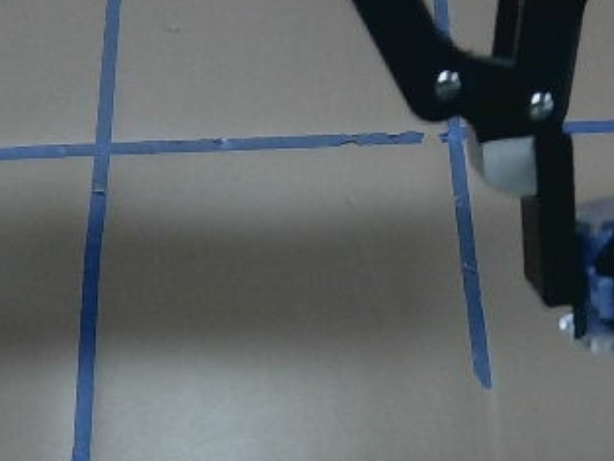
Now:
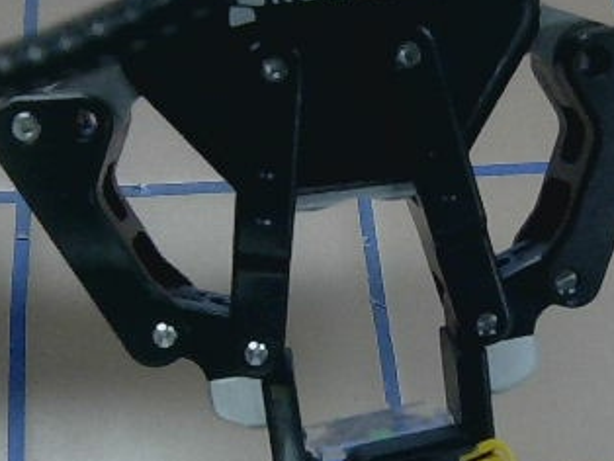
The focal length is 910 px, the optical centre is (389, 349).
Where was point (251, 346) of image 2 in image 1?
moved
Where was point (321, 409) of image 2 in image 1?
[404, 379]
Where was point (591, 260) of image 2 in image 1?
moved
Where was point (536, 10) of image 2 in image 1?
moved
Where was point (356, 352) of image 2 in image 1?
[444, 320]
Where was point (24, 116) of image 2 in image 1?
moved
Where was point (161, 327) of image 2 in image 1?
moved
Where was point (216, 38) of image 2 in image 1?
moved
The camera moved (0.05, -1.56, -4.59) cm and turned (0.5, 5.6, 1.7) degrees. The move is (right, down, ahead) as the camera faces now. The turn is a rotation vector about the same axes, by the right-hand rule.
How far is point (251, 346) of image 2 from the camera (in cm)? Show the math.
Match in image 1: it moved, so can't triangulate
Depth by eye: about 20.3 cm
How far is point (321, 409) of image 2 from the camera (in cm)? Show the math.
Match in image 1: (404, 379)
Lens distortion: small
With the camera's turn undone = (404, 379) rotated by (-0.5, -5.6, -1.7) degrees = (316, 388)
Disparity in y = 388 - 409 = -21 px
Pixels from centre = 388 - 349 = 39 px
Depth = (focal length * move down - pixels from centre * move ahead) / disparity = (910 * (-1.56) - 39 * (-4.59)) / (-21) = (-1419.6 - (-179.01)) / (-21) = -1240.59 / (-21) = 59.1 cm
